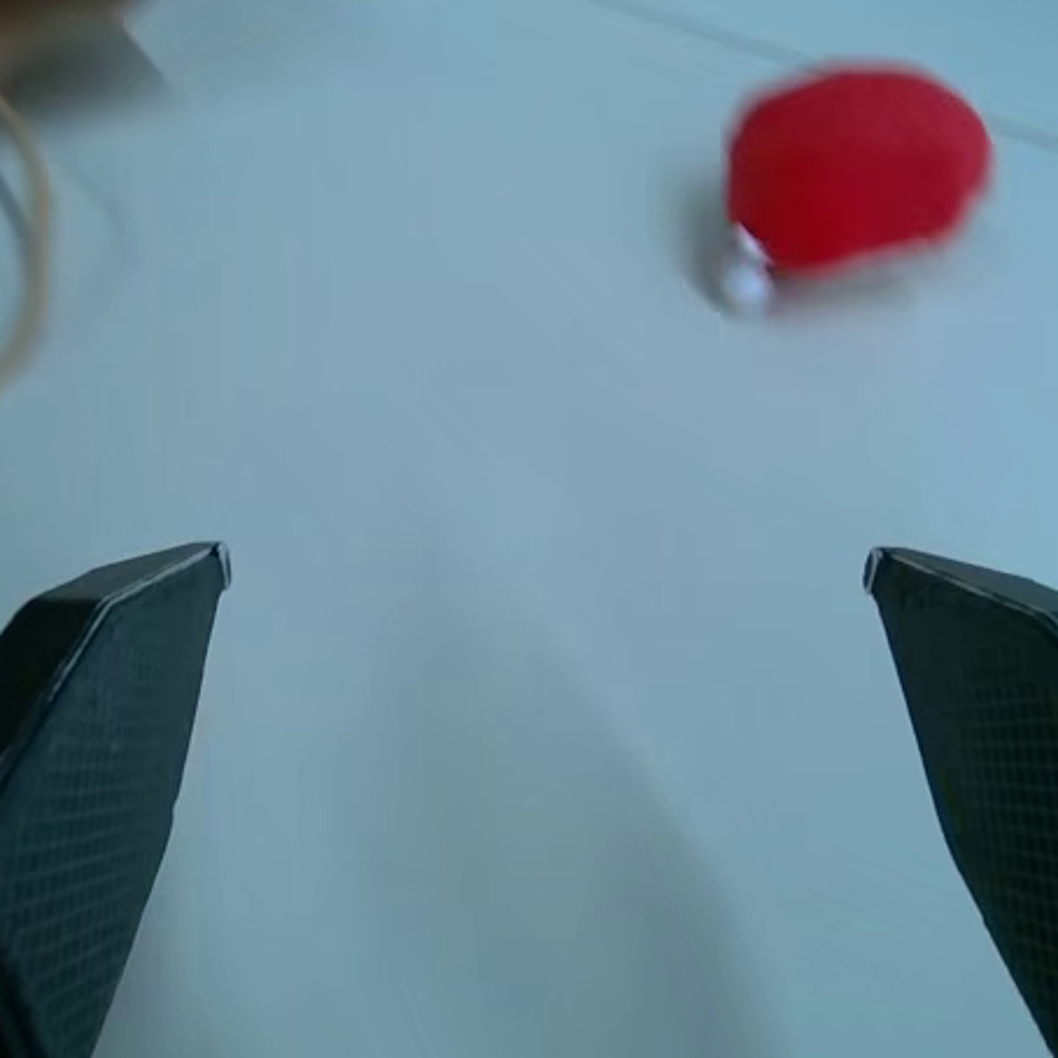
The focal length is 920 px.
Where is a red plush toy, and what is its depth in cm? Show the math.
Position in the image: (847, 194)
Edge pixels: (728, 211), (980, 119)
Size in pixels = √((980 - 728)² + (211 - 119)²) = 268 px
Actual size ≈ 5.8 cm
Distance = focal length · actual size / size in pixels = 920 · 5.8 / 268 = 19.9 cm
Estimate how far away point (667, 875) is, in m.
0.134
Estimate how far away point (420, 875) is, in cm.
13.3
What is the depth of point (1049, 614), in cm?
7.1
